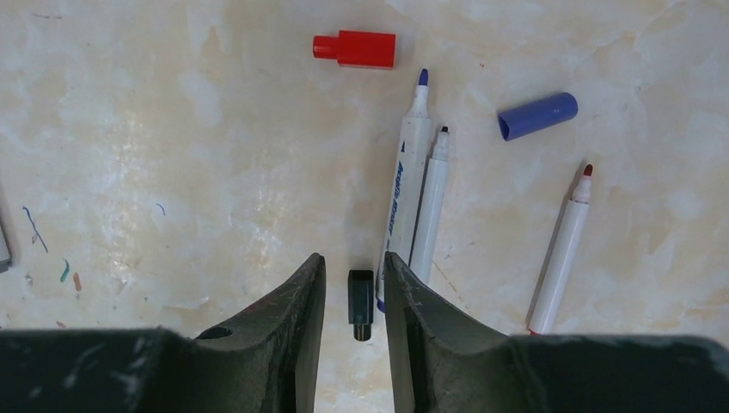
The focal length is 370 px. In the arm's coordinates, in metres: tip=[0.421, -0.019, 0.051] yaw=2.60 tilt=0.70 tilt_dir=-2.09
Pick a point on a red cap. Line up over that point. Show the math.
Red cap: at (363, 49)
Where the gripper would land: (357, 240)
Gap right in the image ≈ 0.002 m
Gap up in the image ≈ 0.084 m
Image right, in the arm's axes = (cos(yaw), sin(yaw)) = (cos(2.60), sin(2.60)) = (-0.857, 0.516)
Image up, in the arm's axes = (-sin(yaw), cos(yaw)) = (-0.516, -0.857)
Move = gap right · image right + gap up · image up = 0.002 · (-0.857, 0.516) + 0.084 · (-0.516, -0.857) = (-0.045, -0.071) m
Target = tip + move = (0.421, -0.019) + (-0.045, -0.071) = (0.376, -0.090) m
Length of the move = √((-0.045)² + (-0.071)²) = 0.084 m
Lined up before moving (within 0.02 m)? 0.084 ≥ 0.02, so no
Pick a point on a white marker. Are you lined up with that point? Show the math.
White marker: at (413, 145)
Where the gripper would land: (357, 240)
Gap right in the image ≈ 0.024 m
Gap up in the image ≈ 0.045 m
Image right, in the arm's axes = (cos(yaw), sin(yaw)) = (cos(2.60), sin(2.60)) = (-0.857, 0.516)
Image up, in the arm's axes = (-sin(yaw), cos(yaw)) = (-0.516, -0.857)
Move = gap right · image right + gap up · image up = 0.024 · (-0.857, 0.516) + 0.045 · (-0.516, -0.857) = (-0.044, -0.026) m
Target = tip + move = (0.421, -0.019) + (-0.044, -0.026) = (0.377, -0.045) m
Length of the move = √((-0.044)² + (-0.026)²) = 0.051 m
Lined up (within 0.02 m)? 0.051 ≥ 0.02, so no
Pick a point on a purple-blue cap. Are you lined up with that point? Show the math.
Purple-blue cap: at (529, 118)
Where the gripper would land: (357, 240)
Gap right in the image ≈ 0.073 m
Gap up in the image ≈ 0.057 m
Image right, in the arm's axes = (cos(yaw), sin(yaw)) = (cos(2.60), sin(2.60)) = (-0.857, 0.516)
Image up, in the arm's axes = (-sin(yaw), cos(yaw)) = (-0.516, -0.857)
Move = gap right · image right + gap up · image up = 0.073 · (-0.857, 0.516) + 0.057 · (-0.516, -0.857) = (-0.092, -0.011) m
Target = tip + move = (0.421, -0.019) + (-0.092, -0.011) = (0.329, -0.030) m
Length of the move = √((-0.092)² + (-0.011)²) = 0.093 m
Lined up (within 0.02 m)? 0.093 ≥ 0.02, so no
